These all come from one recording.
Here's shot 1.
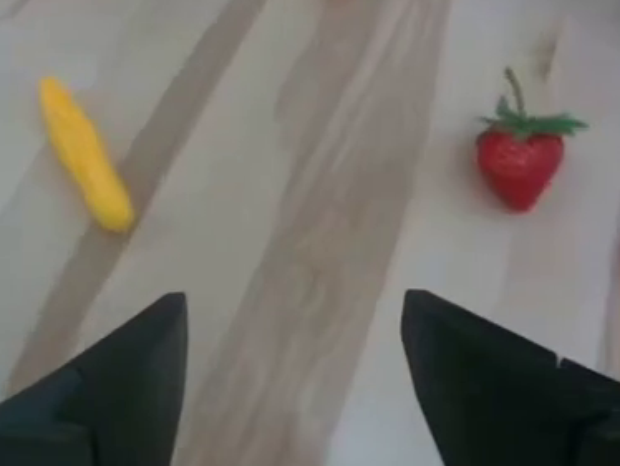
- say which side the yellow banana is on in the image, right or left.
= left
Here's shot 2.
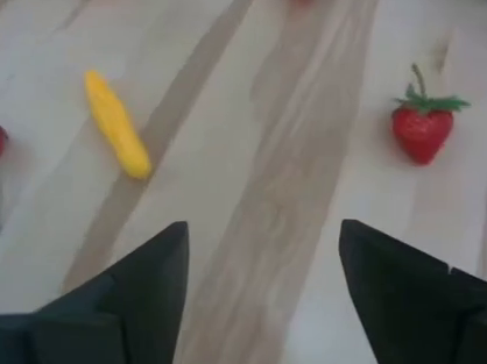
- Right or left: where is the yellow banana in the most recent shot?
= left
